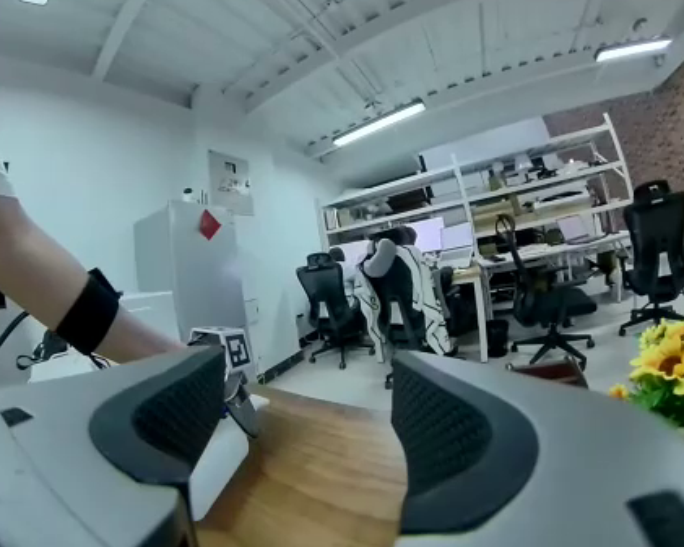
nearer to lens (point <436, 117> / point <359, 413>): Point <359, 413>.
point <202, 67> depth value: 1.5m.
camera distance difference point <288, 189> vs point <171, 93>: 1.3m.
